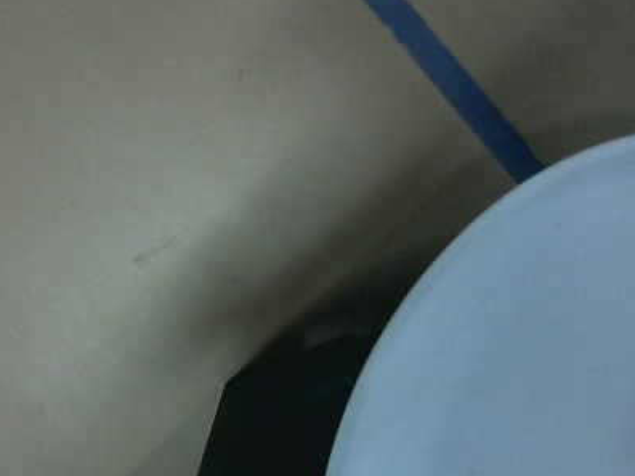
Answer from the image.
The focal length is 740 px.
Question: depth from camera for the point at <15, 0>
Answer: It's 21.3 centimeters away.

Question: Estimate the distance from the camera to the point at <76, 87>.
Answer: Around 21.7 centimeters.

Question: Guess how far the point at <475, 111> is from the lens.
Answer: Roughly 22.1 centimeters from the viewpoint.

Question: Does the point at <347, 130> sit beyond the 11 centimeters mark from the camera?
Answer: Yes.

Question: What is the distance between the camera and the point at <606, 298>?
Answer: Estimated at 20.1 centimeters.

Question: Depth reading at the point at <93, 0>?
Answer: Approximately 21.4 centimeters.

